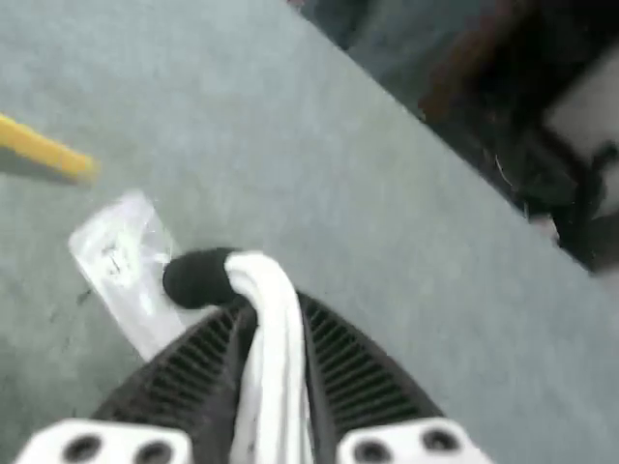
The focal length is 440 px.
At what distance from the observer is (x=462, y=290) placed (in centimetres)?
43.1

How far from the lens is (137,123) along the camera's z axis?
39.9cm

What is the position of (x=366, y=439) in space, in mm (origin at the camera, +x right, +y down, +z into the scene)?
(10, 36, 75)

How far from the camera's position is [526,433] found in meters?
0.389

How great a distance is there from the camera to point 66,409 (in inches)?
11.66

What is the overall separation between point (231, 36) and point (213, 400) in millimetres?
462

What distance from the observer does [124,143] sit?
1.268 ft

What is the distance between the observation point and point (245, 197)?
1.314 feet

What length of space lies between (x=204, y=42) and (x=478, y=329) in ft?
1.309

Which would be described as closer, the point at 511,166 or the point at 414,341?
the point at 414,341

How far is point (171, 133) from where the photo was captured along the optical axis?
40.5 centimetres

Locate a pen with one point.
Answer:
[271,358]

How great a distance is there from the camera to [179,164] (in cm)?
39.4

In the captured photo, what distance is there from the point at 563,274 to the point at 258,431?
1.572 feet

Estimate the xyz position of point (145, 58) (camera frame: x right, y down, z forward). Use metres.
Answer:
(-0.155, -0.166, 0.431)

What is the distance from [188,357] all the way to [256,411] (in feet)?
0.068

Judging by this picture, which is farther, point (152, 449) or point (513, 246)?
point (513, 246)

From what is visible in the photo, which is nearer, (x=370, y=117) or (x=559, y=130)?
(x=370, y=117)
